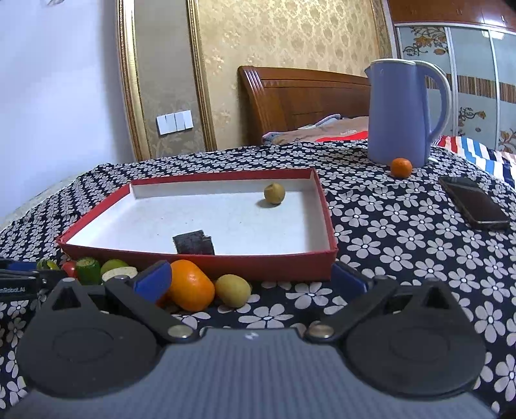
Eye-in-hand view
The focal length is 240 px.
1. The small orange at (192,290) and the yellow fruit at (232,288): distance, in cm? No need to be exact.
3 cm
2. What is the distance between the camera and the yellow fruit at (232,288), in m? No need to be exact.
0.18 m
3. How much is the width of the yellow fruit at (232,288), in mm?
29 mm
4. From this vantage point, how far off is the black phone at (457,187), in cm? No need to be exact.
29 cm
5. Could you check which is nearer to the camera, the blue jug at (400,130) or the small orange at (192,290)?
The small orange
